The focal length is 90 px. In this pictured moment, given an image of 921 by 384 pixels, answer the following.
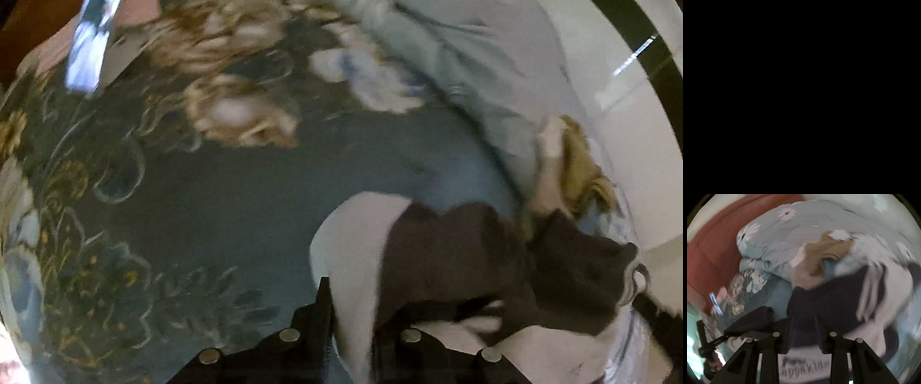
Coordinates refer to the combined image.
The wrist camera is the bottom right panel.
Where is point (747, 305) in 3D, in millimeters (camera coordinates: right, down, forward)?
(-293, 63, 404)

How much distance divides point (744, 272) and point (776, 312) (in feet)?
1.57

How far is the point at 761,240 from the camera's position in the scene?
1.285ft

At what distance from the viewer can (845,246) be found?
0.738 ft

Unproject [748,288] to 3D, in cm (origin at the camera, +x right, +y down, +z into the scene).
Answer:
(-32.3, -2.6, 46.5)

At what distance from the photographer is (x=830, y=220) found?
1.762 ft

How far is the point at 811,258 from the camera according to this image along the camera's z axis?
282mm

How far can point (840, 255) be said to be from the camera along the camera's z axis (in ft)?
0.70

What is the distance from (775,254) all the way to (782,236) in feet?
0.54

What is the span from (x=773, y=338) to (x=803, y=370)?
0.21 m

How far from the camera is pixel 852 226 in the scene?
1.500 feet

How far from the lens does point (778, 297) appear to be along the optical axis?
1.186 feet

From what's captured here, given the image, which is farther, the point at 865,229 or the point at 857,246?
the point at 865,229

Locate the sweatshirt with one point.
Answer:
(833, 299)

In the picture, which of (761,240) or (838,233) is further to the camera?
(761,240)

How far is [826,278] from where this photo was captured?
0.26m

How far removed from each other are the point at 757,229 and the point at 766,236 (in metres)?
0.11

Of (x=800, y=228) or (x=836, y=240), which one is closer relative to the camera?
(x=836, y=240)
